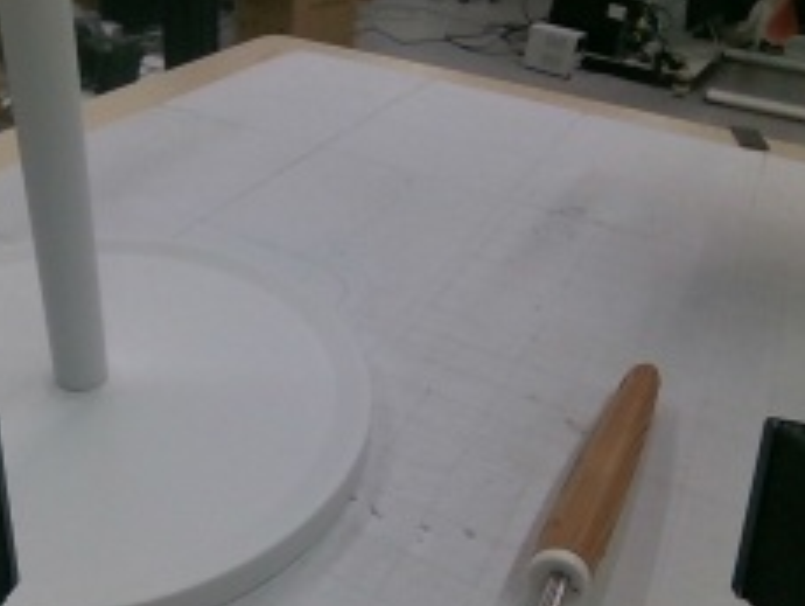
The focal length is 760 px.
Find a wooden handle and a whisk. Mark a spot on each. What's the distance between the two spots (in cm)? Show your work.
Wooden handle: pixel (593, 492), depth ≈ 22.7 cm
Whisk: pixel (572, 541), depth ≈ 21.1 cm
Difference across the image ≈ 1.7 cm
Depth difference = 22.7 - 21.1 = 1.6 cm
Straight-line distance = sqrt(difference across the image^2 + depth difference^2) = sqrt(1.7^2 + 1.6^2) = 2.3 cm
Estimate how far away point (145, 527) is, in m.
0.223
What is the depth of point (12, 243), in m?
0.371
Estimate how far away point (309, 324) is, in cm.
31.2
